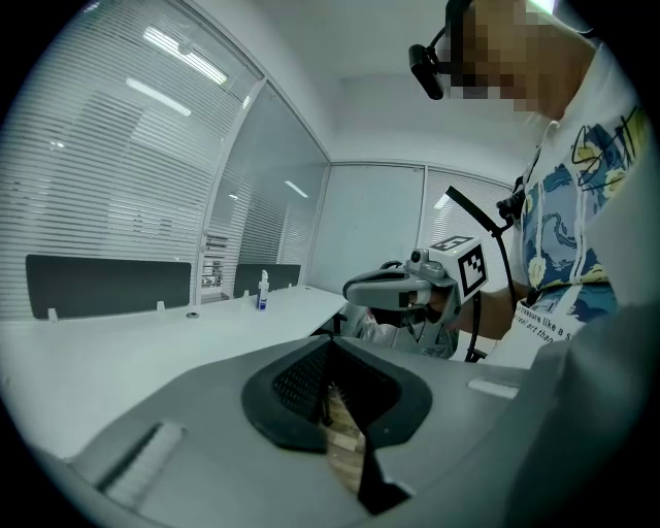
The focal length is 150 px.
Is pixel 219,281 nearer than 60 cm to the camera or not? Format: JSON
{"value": false}

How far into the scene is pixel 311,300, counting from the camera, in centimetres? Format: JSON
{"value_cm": 130.1}

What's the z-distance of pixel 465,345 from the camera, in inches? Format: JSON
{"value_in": 46.5}

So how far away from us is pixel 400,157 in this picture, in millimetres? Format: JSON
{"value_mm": 1501}

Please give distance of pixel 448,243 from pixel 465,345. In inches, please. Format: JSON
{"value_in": 72.1}

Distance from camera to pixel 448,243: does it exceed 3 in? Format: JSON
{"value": true}

